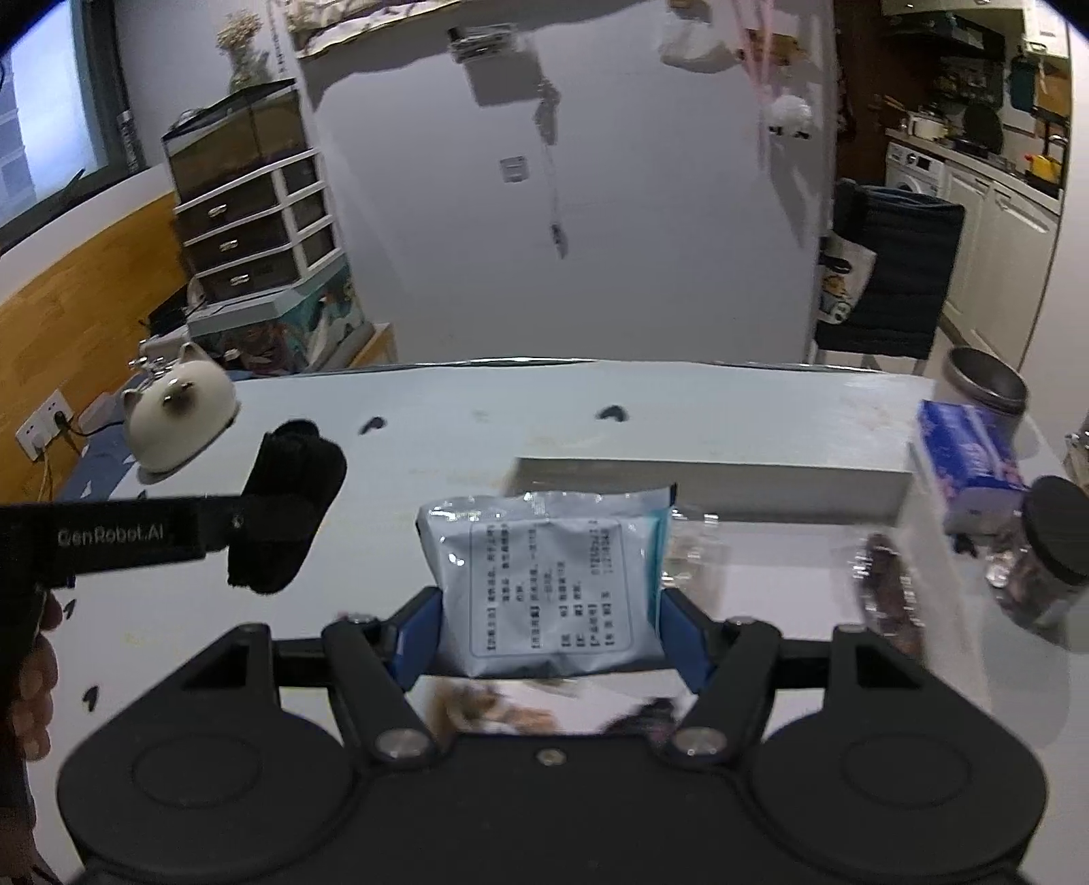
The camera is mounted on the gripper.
If the arm was aimed at the pale blue soft packet near (544, 578) but stopped at the white cat-shaped ornament, on which side of its target did it miss, right or left?
=> Left.
Relative to the blue tissue pack, does the white cat-shaped ornament belong to the foreground or the background of the shot?
=> The background.
If x increases rightward in the image, is the image x of the blue tissue pack minus the image x of the white cat-shaped ornament negative or positive?
=> Positive.
A speaker who always confuses left and right asks for 'the right one' of the blue tissue pack and the pale blue soft packet near (544, 578) in this picture. Which do they actually want, the pale blue soft packet near (544, 578) or the blue tissue pack?
=> The pale blue soft packet.
